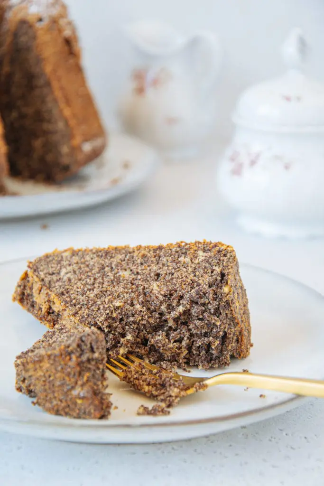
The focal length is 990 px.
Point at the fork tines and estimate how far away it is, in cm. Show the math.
Location: (125, 364)
Endpoints: (106, 365), (156, 366)
Apparent size = √((156 − 106)² + (366 − 365)²) = 50 px
True size ≈ 2.3 cm
Depth = focal length × true size / apparent size = 990 × 2.3 / 50 = 45.5 cm
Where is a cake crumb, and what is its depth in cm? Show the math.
Location: (158, 387)
Endpoints: (121, 377), (205, 388)
Apparent size = √((205 − 121)² + (388 − 377)²) = 85 px
True size ≈ 3.7 cm
Depth = focal length × true size / apparent size = 990 × 3.7 / 85 = 43.1 cm
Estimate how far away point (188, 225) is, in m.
0.670
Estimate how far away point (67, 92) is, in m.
0.719
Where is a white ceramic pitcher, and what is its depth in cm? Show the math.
Location: (171, 88)
Endpoints: (169, 26), (172, 156)
Apparent size = √((172 − 169)² + (156 − 26)²) = 130 px
True size ≈ 11.1 cm
Depth = focal length × true size / apparent size = 990 × 11.1 / 130 = 84.5 cm
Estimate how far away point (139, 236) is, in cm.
64.9
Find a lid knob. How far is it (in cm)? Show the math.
Location: (295, 50)
Endpoints: (294, 69), (296, 27)
Apparent size = √((296 − 294)² + (69 − 27)²) = 42 px
True size ≈ 2.6 cm
Depth = focal length × true size / apparent size = 990 × 2.6 / 42 = 61.3 cm
